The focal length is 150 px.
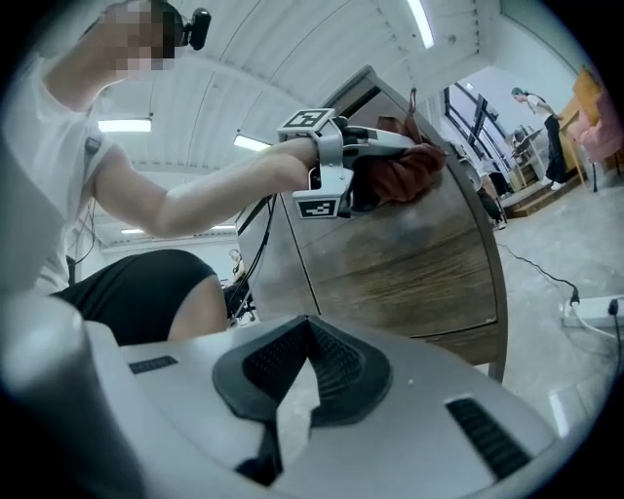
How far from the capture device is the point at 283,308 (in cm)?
48.3

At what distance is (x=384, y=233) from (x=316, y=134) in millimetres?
192

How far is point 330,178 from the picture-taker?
0.16 m

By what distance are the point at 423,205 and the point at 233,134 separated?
2983mm

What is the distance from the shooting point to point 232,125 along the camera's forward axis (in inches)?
71.54

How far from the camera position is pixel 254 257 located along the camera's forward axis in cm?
58.1

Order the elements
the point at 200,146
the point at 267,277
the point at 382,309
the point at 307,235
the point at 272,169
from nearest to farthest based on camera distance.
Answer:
the point at 272,169 < the point at 382,309 < the point at 307,235 < the point at 267,277 < the point at 200,146

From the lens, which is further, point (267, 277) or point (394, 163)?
point (267, 277)

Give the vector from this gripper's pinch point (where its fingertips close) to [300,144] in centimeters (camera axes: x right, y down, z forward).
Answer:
(-0.4, -17.8, 5.2)

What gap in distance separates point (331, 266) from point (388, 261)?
13.0 centimetres

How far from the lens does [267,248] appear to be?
51.0 cm

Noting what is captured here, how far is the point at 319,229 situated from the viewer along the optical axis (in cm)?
34.7

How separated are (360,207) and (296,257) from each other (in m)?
0.25

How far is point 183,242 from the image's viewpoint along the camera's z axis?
395.1 cm

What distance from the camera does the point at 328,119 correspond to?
0.15m

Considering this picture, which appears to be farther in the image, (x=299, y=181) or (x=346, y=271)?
(x=346, y=271)

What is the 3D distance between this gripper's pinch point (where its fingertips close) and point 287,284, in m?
0.36

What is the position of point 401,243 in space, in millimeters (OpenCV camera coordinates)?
(155, -6, 225)

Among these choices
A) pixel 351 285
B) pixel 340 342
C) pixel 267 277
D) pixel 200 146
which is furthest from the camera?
pixel 200 146

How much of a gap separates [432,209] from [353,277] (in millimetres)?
192

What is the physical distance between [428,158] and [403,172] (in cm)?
3.6

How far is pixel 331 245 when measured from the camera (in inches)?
12.93

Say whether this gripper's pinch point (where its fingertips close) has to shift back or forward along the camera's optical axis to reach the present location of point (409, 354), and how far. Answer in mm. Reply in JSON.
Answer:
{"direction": "back", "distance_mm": 53}

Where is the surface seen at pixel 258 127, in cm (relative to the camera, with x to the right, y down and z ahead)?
(-86.7, -205.1, 203.9)

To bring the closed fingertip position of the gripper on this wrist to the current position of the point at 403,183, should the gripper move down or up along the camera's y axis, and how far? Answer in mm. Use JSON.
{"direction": "up", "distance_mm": 135}

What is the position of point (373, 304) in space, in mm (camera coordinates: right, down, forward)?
(128, 115, 268)

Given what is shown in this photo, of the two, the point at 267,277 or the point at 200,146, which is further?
the point at 200,146
